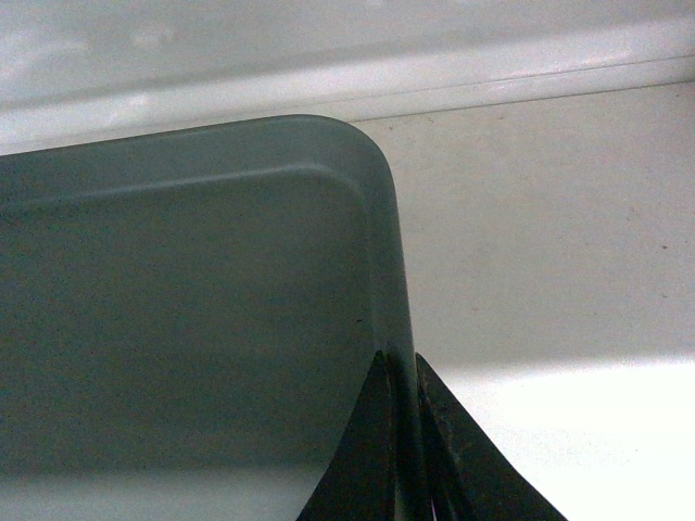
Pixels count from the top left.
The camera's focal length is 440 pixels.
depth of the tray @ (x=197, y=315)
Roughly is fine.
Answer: 0.12 meters.
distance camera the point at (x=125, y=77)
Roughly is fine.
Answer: 0.31 meters.
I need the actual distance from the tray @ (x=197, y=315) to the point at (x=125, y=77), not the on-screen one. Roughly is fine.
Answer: 0.27 meters.
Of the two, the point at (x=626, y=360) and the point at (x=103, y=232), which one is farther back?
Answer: The point at (x=626, y=360).
